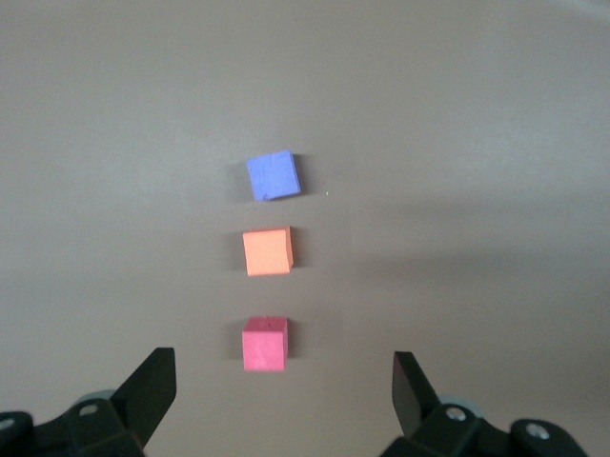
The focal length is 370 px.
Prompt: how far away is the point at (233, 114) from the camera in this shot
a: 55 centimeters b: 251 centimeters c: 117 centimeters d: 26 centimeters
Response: a

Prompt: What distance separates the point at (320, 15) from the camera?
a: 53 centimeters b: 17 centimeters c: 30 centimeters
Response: a

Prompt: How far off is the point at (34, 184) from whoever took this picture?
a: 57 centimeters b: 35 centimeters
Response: a

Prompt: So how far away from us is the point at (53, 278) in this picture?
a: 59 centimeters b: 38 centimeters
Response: a

